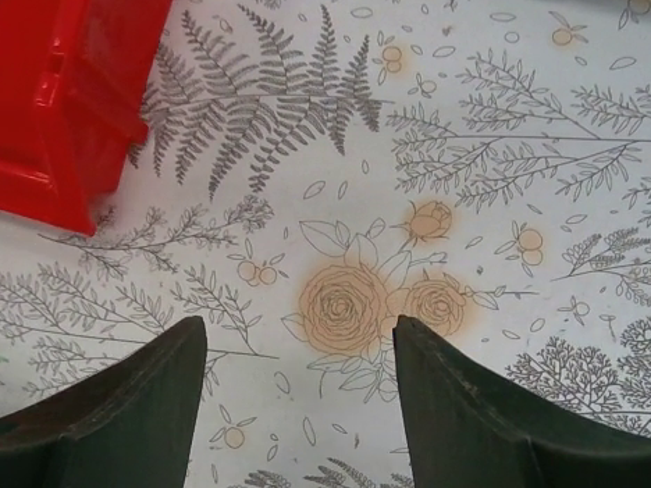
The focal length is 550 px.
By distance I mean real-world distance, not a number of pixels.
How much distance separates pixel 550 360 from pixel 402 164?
0.356ft

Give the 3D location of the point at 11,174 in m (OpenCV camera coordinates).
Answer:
(-0.133, -0.030, 0.226)

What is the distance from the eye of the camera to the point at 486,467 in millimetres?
76

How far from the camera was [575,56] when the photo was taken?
0.844ft

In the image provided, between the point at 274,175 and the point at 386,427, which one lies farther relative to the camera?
the point at 274,175

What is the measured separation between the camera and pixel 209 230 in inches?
10.34

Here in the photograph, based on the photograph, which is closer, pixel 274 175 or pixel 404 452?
pixel 404 452

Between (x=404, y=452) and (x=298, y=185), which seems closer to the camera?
(x=404, y=452)

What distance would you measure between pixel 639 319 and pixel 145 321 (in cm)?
22.2

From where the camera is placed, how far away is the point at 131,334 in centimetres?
25.9

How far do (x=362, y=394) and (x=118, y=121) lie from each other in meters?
0.163

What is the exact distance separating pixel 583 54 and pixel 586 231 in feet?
0.271

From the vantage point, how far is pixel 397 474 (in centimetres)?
23.6

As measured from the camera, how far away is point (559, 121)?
0.253 meters

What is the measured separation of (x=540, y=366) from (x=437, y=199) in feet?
0.281

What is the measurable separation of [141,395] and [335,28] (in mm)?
228

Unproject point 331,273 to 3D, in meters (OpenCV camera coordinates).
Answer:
(0.003, 0.014, 0.253)

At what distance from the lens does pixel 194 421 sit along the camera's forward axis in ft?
0.437

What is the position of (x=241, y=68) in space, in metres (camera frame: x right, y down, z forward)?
(-0.042, -0.088, 0.274)

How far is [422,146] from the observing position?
25.8cm

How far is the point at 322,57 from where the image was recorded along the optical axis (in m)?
0.271
